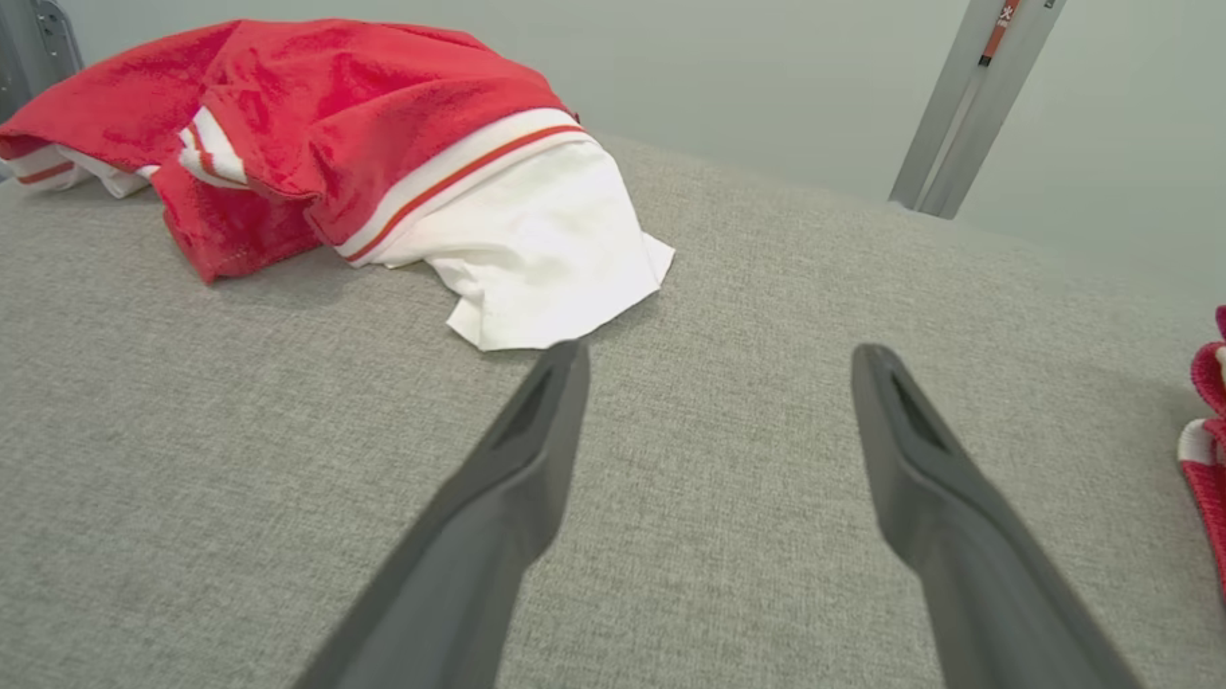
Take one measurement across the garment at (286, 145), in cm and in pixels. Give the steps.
Actual span: about 25.4 cm
Edge pixels: (49, 89), (640, 230)
Apparent span = sqrt((640 - 49)^2 + (230 - 89)^2) = 608 px
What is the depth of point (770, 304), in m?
0.29
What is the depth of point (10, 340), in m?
0.20
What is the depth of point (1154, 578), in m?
0.21
